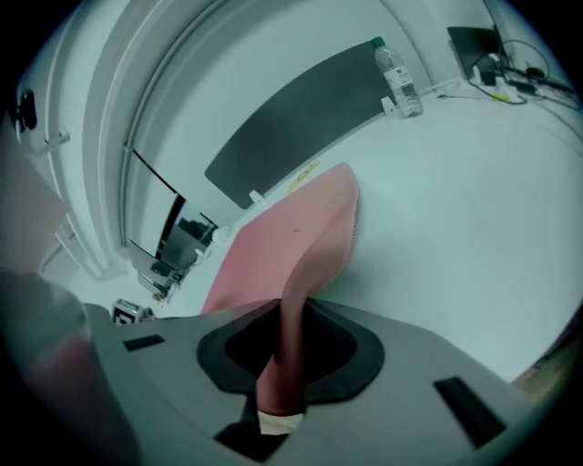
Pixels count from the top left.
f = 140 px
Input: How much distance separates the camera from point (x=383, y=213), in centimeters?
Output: 15.0 cm
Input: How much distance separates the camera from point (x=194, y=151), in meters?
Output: 0.652 m
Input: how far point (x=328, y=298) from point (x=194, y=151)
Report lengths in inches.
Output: 38.9 in
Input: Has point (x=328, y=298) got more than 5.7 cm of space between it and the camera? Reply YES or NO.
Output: YES
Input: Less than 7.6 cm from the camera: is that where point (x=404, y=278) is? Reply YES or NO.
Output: NO
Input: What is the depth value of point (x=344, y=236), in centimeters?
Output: 15.3 cm
